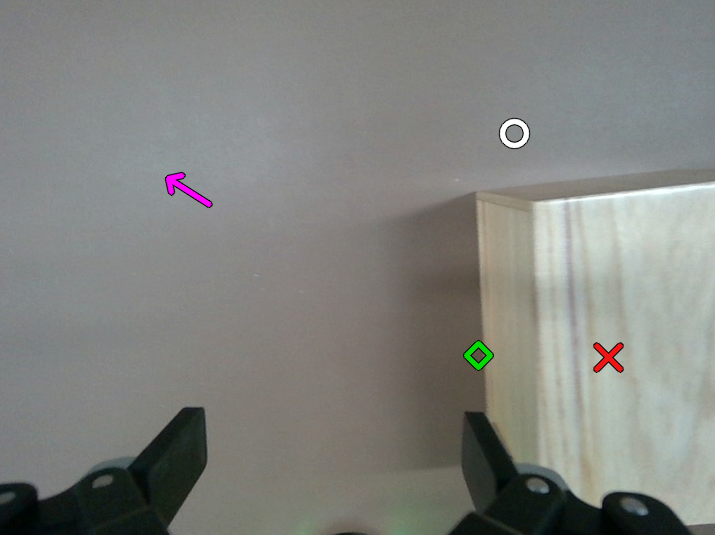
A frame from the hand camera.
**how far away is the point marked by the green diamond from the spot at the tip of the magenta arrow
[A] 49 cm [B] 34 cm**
[A] 49 cm

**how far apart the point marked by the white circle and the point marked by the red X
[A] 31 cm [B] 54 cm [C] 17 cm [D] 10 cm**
[A] 31 cm

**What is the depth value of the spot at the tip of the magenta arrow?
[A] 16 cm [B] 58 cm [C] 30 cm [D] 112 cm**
[B] 58 cm

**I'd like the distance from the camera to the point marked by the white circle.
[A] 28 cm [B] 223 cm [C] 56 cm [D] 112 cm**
[C] 56 cm

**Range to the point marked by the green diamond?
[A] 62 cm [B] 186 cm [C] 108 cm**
[A] 62 cm

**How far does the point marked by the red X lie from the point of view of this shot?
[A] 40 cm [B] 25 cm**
[A] 40 cm

